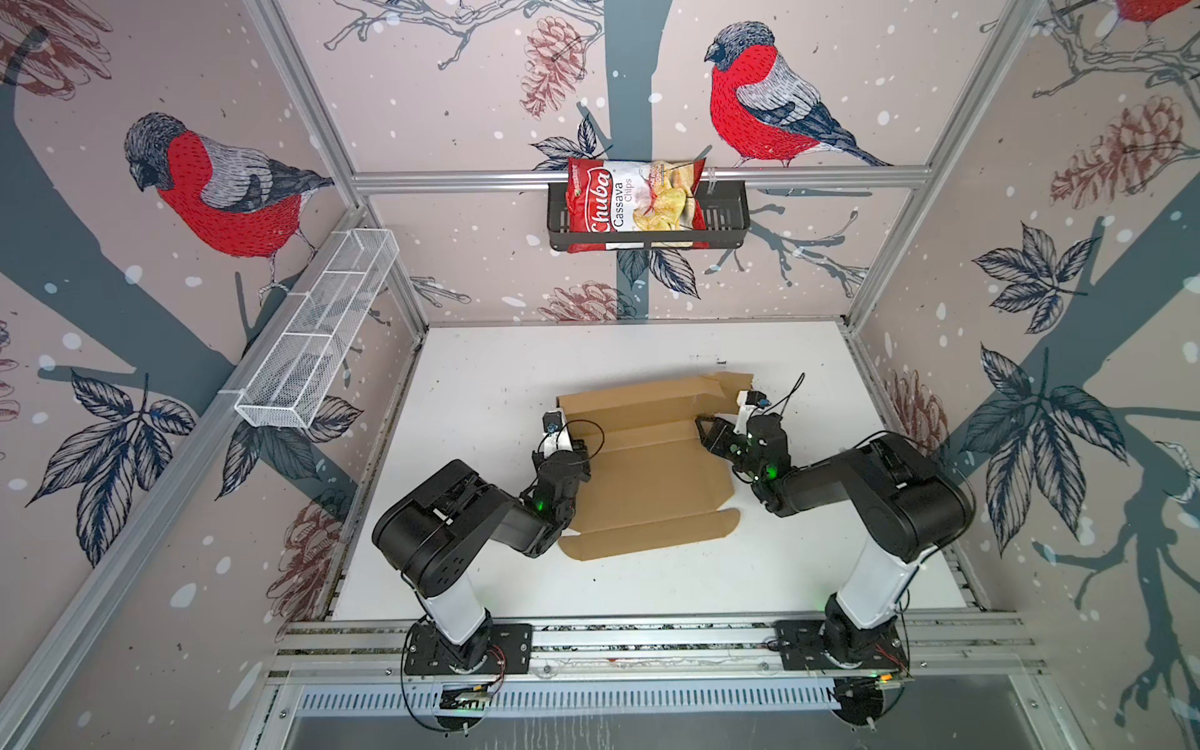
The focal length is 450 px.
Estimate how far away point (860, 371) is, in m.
1.153
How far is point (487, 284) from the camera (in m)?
1.179
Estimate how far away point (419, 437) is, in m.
1.016
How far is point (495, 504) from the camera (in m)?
0.511
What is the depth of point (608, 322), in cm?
127.0
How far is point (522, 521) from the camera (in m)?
0.622
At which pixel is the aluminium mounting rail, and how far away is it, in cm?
(644, 646), 76.1 cm
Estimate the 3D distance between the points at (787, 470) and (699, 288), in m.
0.580
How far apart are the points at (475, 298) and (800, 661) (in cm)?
105.3
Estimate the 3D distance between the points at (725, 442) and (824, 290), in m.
0.592
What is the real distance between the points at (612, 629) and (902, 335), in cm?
93.5
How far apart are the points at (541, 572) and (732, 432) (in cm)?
44.3
